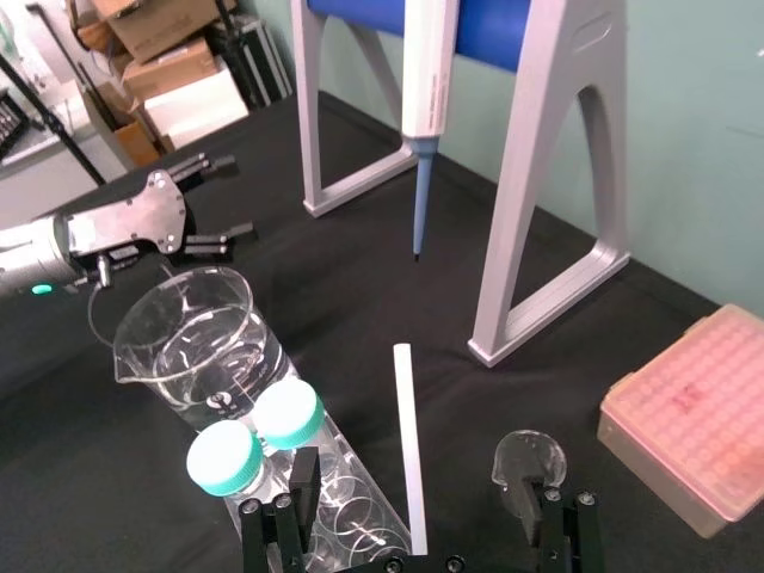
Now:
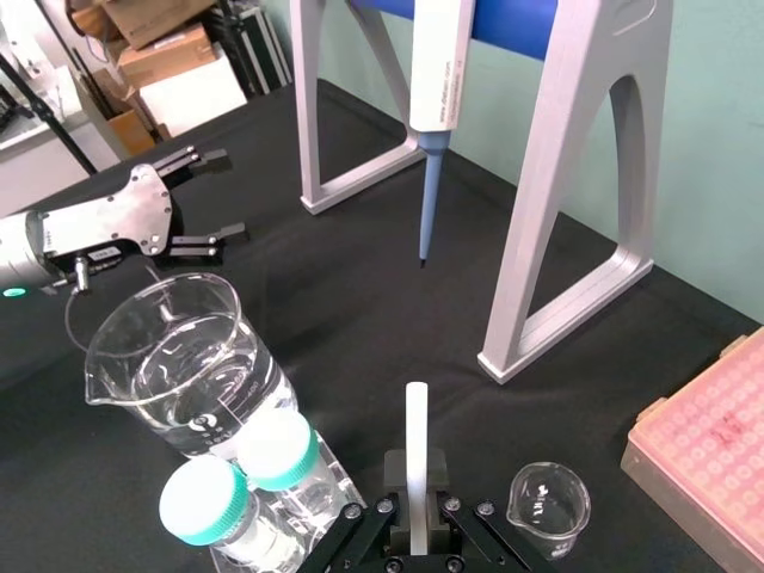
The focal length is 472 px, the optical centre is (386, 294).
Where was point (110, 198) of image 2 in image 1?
[129, 202]
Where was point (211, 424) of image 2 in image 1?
[227, 401]
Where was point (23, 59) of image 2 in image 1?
[30, 74]
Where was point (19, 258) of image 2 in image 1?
[47, 256]
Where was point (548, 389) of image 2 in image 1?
[533, 371]
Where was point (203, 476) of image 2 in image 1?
[226, 434]
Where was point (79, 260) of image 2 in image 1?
[101, 259]
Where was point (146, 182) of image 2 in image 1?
[161, 186]
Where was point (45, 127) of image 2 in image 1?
[56, 139]
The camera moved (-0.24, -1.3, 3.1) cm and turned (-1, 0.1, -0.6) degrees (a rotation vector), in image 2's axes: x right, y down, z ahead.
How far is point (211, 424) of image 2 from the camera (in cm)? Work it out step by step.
Same point in image 1: (227, 401)
Lens distortion: small
Corrected for the turn = (227, 401) rotated by (1, -0.1, 0.6) degrees = (226, 391)
Disparity in y = 391 - 424 = -33 px
Pixels from centre = 391 - 294 = 97 px
Depth = (focal length * move down - pixels from centre * move ahead) / disparity = (472 * (-1.3) - 97 * 3.1) / (-33) = (-613.6 - 300.7) / (-33) = -914.3 / (-33) = 27.7 cm
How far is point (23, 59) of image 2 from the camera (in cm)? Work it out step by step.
Same point in image 1: (30, 74)
Lens distortion: small
Corrected for the turn = (30, 74) rotated by (1, -0.1, 0.6) degrees = (28, 60)
Disparity in x = 28 - 23 = 5 px, too small to triangulate
Estimated depth: about 197.7 cm
